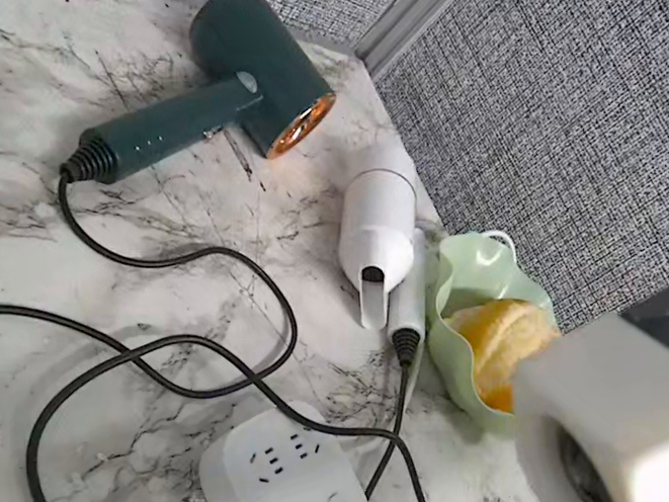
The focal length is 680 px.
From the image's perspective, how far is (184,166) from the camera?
521mm

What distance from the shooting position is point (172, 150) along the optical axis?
488 millimetres

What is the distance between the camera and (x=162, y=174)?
500 millimetres

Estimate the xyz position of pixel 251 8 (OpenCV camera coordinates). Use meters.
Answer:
(-0.063, -0.170, 0.570)

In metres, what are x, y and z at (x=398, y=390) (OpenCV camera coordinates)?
(0.055, 0.113, 0.560)

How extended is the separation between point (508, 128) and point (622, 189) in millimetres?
147

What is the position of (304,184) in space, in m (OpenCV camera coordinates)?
(-0.026, -0.049, 0.624)

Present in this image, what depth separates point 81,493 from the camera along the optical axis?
0.331 m

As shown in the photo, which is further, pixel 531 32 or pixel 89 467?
pixel 531 32

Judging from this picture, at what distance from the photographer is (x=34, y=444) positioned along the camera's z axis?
32.2 cm

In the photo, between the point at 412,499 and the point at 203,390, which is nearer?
the point at 203,390

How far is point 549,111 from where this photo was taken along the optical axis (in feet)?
2.579

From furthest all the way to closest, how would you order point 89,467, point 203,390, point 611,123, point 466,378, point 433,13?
point 433,13 → point 611,123 → point 466,378 → point 203,390 → point 89,467

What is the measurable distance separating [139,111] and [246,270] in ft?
0.403

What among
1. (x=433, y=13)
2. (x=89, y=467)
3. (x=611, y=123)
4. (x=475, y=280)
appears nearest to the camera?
(x=89, y=467)

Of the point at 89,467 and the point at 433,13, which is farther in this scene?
the point at 433,13

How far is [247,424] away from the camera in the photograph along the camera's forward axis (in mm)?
391

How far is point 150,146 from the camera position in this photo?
46.2 centimetres

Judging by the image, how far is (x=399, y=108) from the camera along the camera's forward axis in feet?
2.940

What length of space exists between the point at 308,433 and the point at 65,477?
15.0 cm

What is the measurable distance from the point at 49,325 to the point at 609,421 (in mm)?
345

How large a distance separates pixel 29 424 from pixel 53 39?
269mm

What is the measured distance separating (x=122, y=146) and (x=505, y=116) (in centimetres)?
50.4
